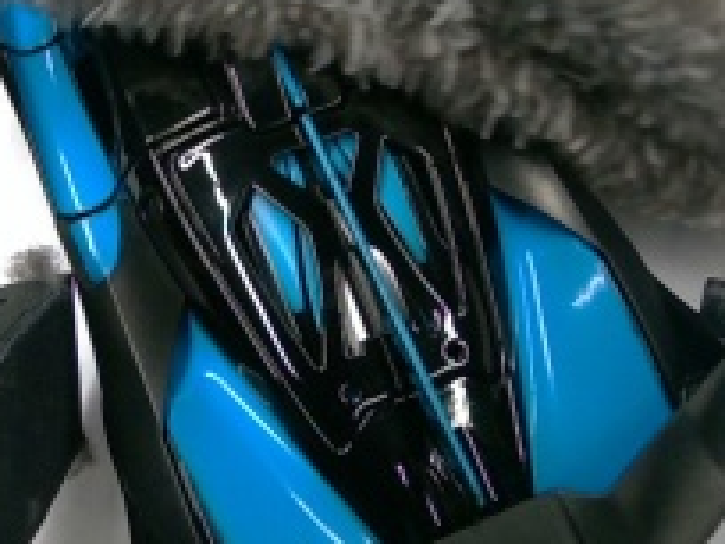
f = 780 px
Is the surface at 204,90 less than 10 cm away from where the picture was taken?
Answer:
yep
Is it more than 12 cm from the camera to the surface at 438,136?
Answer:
nope
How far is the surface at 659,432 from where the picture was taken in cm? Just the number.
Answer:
7.5
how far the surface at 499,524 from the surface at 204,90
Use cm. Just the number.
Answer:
4.9
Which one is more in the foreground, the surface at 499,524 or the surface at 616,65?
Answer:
surface at 499,524
